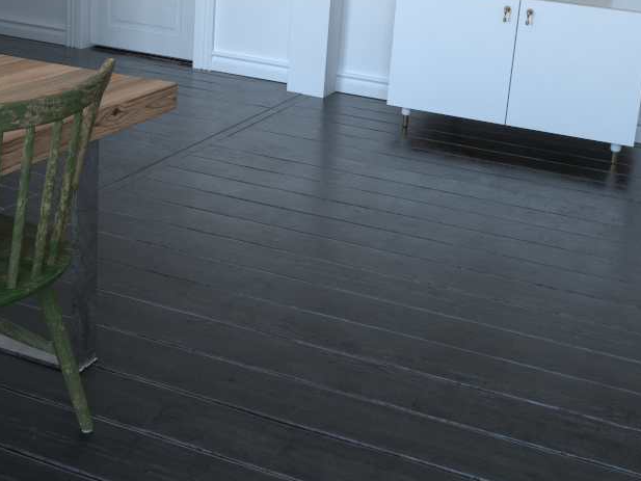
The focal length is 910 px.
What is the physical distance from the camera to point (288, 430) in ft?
7.14

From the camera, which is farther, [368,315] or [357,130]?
[357,130]

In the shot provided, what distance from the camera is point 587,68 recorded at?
159 inches

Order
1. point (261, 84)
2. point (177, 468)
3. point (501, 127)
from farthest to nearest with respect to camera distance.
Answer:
point (261, 84)
point (501, 127)
point (177, 468)

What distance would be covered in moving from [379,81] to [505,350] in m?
2.76

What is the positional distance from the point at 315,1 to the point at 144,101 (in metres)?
2.99

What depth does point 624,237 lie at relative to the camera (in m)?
3.38

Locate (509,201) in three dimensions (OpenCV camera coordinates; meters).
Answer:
(0.76, -0.16, 3.67)

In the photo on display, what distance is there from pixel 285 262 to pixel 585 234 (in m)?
1.17

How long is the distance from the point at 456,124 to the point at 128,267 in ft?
7.63

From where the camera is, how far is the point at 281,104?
15.8 ft

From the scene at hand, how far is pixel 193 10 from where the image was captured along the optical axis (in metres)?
5.44

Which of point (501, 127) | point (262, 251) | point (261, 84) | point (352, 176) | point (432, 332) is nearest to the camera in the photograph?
point (432, 332)

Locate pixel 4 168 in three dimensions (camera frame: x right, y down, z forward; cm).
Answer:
(-56, -13, 167)

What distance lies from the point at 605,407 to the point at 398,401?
516mm

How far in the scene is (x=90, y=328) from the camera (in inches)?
92.2

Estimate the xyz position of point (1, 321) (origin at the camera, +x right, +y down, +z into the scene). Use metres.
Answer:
(-0.69, 0.17, 2.07)

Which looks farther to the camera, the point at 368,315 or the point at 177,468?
the point at 368,315

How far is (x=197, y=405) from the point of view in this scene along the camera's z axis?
2.24 meters

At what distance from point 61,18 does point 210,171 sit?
259cm

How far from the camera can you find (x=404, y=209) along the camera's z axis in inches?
138

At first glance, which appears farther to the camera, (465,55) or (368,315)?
(465,55)

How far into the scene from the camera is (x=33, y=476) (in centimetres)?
198
